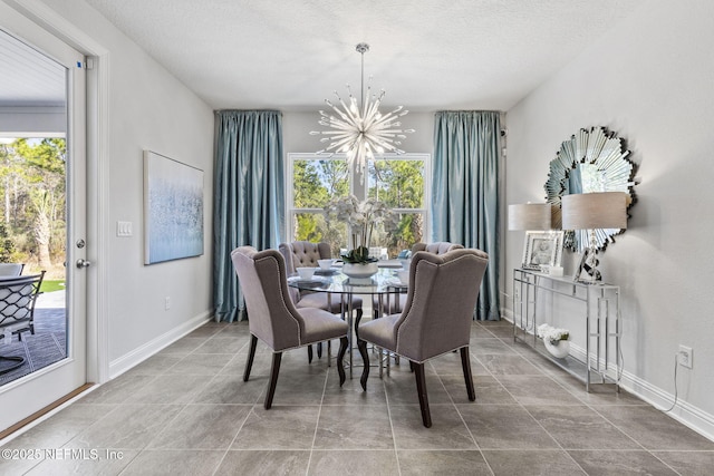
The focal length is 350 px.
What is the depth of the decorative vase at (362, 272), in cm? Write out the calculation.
Edge pixels: (341, 270), (378, 269)
Real size ≈ 26.1 cm
Size in pixels = sqrt((378 - 341)^2 + (270 - 269)^2) = 37 px
Depth = focal length * real size / size in pixels = 350 * 26.1 / 37 = 246.9 cm
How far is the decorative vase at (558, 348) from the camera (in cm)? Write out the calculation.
Edge pixels: (543, 344), (570, 344)
Real size ≈ 20.9 cm
Size in pixels = 570 - 543 = 27 px
Depth = focal length * real size / size in pixels = 350 * 20.9 / 27 = 270.9 cm
